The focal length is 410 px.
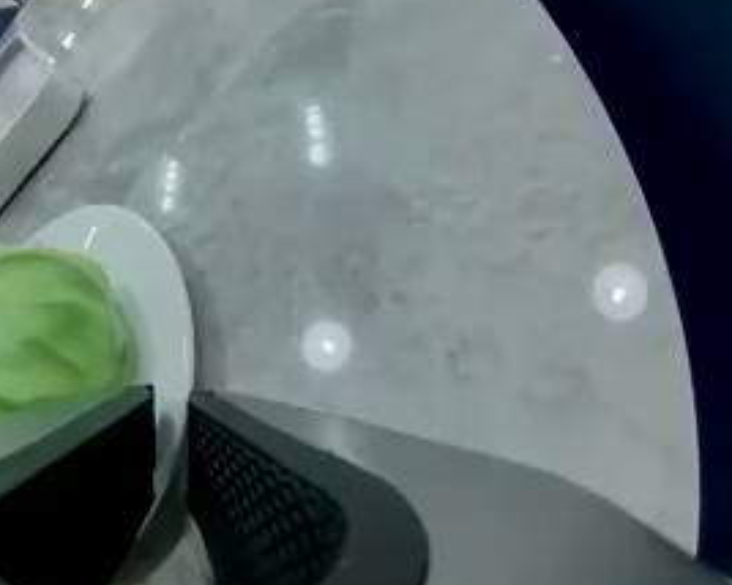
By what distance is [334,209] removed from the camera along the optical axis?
124 mm

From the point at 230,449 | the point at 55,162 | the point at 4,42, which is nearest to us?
the point at 230,449

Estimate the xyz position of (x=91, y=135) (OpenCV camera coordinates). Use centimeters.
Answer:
(-15.0, -8.7, 18.4)

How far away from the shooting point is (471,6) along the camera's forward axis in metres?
0.132

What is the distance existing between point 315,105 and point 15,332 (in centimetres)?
12.5

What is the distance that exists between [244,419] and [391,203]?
68mm

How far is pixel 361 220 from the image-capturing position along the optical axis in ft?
0.395

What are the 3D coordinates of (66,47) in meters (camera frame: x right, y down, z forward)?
(-0.256, -0.222, 0.260)

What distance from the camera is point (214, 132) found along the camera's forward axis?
0.151 metres

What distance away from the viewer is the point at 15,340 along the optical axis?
87 millimetres

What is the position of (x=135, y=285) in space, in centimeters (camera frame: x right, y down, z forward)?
(-7.4, 0.0, 12.2)

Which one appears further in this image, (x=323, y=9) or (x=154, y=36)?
(x=154, y=36)

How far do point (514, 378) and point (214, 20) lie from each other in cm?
21.2

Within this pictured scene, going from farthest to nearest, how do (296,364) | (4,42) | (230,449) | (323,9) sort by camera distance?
(4,42), (323,9), (296,364), (230,449)

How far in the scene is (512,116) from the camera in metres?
0.116

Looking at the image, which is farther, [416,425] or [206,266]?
[206,266]

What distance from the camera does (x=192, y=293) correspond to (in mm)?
128

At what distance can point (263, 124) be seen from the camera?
14.4 centimetres

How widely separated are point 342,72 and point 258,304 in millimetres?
88

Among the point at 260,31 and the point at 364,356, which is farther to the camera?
the point at 260,31

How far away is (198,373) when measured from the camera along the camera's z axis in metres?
0.120

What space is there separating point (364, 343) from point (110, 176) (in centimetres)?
14.5

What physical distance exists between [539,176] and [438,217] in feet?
0.091
